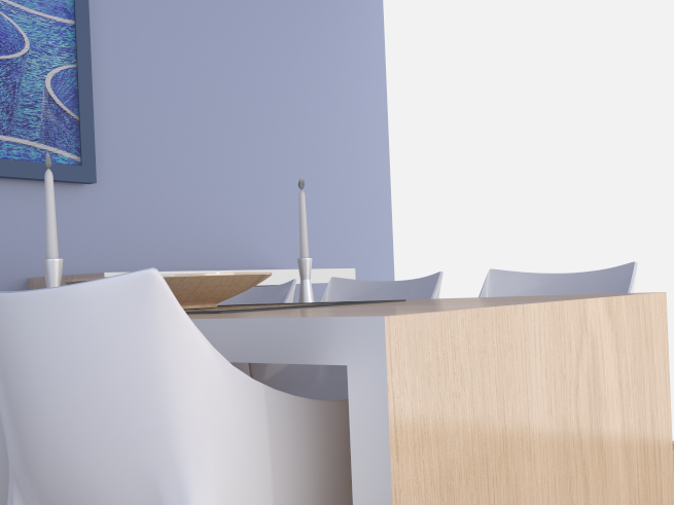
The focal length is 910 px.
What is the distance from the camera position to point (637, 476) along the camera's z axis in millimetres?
1793

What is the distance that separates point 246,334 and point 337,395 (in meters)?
1.45

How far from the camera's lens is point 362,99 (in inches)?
194

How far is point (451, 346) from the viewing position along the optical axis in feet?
4.32

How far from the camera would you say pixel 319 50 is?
4.68 metres

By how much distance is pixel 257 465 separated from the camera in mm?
1230

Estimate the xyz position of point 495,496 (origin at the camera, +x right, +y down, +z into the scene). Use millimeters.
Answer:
(245, 377, 1385)

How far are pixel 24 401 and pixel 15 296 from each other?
15 cm

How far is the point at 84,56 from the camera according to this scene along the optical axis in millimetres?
3565

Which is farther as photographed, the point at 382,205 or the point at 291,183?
the point at 382,205

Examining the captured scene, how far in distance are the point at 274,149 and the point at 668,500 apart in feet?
9.43

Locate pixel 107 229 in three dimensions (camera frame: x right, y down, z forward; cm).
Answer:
(-90, -9, 368)

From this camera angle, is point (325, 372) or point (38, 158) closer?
point (325, 372)

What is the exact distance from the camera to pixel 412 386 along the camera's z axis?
1.24 m

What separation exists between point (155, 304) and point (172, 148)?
2.89 m

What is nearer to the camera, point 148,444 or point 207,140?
point 148,444

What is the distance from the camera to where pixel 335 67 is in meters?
4.77

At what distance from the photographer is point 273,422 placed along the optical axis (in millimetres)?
1257

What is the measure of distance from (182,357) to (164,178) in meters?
2.83

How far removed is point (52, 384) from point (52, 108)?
96.1 inches

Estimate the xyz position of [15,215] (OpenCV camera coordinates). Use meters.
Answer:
(-1.15, -0.13, 3.39)

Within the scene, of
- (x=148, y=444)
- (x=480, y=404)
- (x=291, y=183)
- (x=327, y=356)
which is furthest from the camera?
(x=291, y=183)

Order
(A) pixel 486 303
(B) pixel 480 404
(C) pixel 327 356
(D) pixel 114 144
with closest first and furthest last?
1. (C) pixel 327 356
2. (B) pixel 480 404
3. (A) pixel 486 303
4. (D) pixel 114 144
